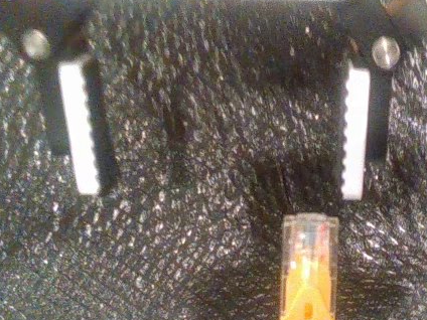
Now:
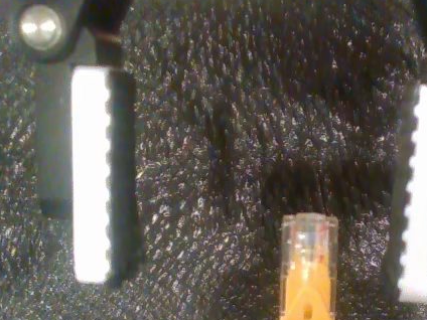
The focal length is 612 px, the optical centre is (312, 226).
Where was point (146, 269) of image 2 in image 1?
[108, 265]
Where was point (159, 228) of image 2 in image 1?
[120, 224]
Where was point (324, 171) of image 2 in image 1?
[286, 160]
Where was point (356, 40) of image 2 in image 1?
[313, 27]
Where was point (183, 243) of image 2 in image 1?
[146, 237]
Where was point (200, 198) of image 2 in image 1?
[162, 192]
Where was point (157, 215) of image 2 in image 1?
[118, 211]
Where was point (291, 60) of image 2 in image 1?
[248, 49]
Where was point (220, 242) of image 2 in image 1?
[182, 235]
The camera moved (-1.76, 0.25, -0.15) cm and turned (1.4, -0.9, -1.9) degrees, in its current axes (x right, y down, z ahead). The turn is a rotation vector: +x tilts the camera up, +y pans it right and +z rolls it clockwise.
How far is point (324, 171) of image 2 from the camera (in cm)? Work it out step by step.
Match in image 1: (286, 160)
Lens distortion: small
Without the rotation = (286, 160) rotated by (-1.4, 0.9, 1.9) degrees = (298, 174)
Parallax in x = 298 - 324 = -26 px
Pixels from centre = 298 - 312 = -14 px
Depth = (focal length * move right - pixels from centre * move ahead) / parallax = (612 * (-1.76) - (-14) * (-0.15)) / (-26) = (-1077.12 - 2.1) / (-26) = -1079.22 / (-26) = 41.5 cm
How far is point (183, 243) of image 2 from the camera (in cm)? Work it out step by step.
Match in image 1: (146, 237)
Lens distortion: small
Without the rotation = (146, 237) rotated by (-1.4, 0.9, 1.9) degrees = (156, 247)
Parallax in x = 156 - 183 = -27 px
Pixels from centre = 156 - 312 = -156 px
Depth = (focal length * move right - pixels from centre * move ahead) / parallax = (612 * (-1.76) - (-156) * (-0.15)) / (-27) = (-1077.12 - 23.4) / (-27) = -1100.52 / (-27) = 40.8 cm
